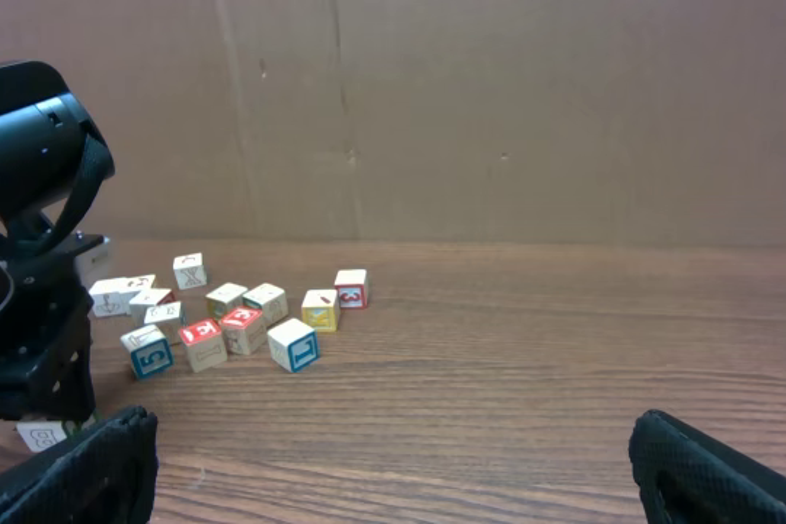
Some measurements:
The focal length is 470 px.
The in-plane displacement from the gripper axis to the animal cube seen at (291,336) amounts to 98 mm to the left and 152 mm down.
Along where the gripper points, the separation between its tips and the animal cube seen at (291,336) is 261 mm.
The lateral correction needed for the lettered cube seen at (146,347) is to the left.
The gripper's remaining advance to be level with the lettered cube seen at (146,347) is 261 mm.
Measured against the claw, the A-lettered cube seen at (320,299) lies left.
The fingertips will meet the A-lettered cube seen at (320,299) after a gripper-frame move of 84 mm to the left, 150 mm down and 323 mm forward.
